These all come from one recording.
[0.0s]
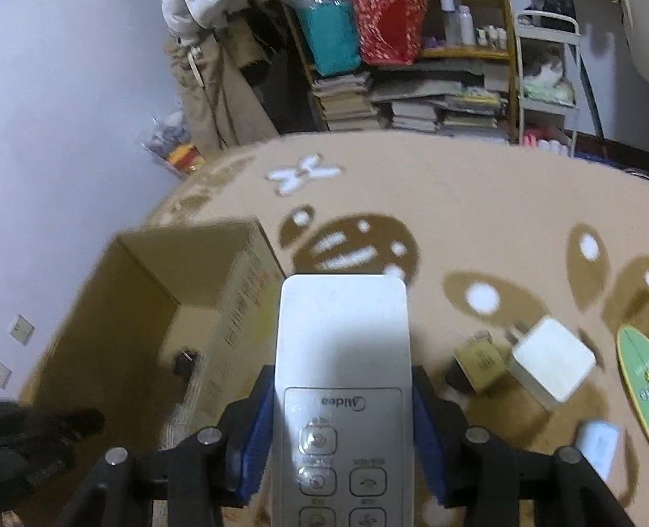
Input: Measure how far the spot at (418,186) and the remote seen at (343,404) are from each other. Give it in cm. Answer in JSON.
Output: {"answer_cm": 29.2}
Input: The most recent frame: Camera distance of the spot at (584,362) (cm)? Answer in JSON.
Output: {"answer_cm": 15.2}
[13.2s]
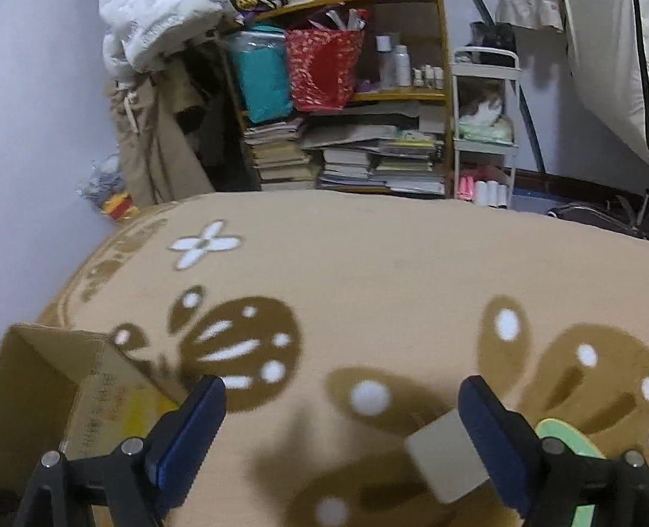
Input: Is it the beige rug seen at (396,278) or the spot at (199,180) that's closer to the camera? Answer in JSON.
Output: {"answer": "beige rug seen at (396,278)"}
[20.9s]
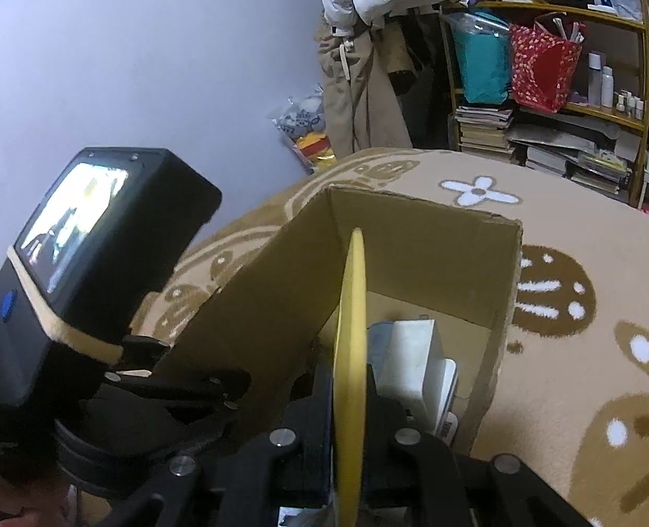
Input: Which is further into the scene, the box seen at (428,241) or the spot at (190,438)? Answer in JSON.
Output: {"answer": "box seen at (428,241)"}
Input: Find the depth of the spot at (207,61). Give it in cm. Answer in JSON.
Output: {"answer_cm": 97.1}
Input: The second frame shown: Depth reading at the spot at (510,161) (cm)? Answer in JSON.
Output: {"answer_cm": 103.8}
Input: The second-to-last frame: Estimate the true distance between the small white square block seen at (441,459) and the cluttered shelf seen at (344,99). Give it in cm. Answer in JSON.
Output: {"answer_cm": 89.7}
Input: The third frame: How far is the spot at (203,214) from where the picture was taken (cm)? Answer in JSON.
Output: {"answer_cm": 9.2}
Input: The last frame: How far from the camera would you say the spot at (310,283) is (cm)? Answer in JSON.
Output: {"answer_cm": 24.5}
